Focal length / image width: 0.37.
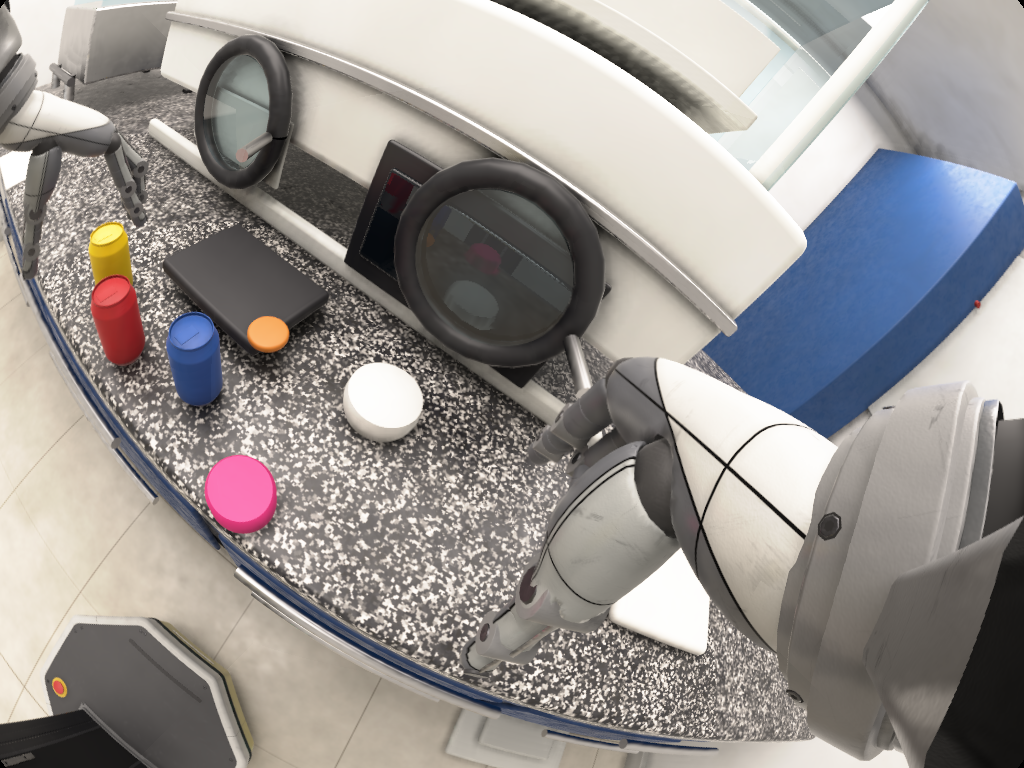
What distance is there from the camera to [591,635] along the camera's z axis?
0.41 meters

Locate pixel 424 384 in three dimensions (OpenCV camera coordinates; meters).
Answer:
(-0.123, 0.001, 0.530)

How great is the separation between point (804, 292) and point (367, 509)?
209.8 centimetres

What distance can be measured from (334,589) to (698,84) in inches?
26.92

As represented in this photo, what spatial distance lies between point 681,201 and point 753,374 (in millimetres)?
1612

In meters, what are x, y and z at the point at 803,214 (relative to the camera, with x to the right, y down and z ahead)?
(1.778, -1.034, 1.699)

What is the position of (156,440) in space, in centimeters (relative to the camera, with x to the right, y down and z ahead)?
(-37.5, 6.0, 27.8)

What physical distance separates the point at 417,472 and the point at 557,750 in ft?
4.26

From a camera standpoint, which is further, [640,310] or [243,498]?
[640,310]

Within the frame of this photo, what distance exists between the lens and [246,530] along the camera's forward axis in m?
0.28

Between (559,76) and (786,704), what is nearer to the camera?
(559,76)

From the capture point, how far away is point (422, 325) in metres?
0.52

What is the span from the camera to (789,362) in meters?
1.41

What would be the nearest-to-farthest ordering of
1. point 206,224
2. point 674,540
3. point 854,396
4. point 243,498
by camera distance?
1. point 674,540
2. point 243,498
3. point 206,224
4. point 854,396

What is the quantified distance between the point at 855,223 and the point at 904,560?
232.6 centimetres

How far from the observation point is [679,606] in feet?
1.58

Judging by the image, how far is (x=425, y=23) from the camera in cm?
30.3

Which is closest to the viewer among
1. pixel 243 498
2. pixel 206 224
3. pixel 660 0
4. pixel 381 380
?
pixel 243 498

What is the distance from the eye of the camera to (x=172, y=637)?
1.657ft

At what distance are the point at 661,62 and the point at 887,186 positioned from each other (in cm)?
204.5

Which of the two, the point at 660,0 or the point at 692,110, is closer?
the point at 692,110

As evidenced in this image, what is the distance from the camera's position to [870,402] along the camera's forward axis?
108.1 centimetres

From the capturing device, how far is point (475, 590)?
38.5 cm
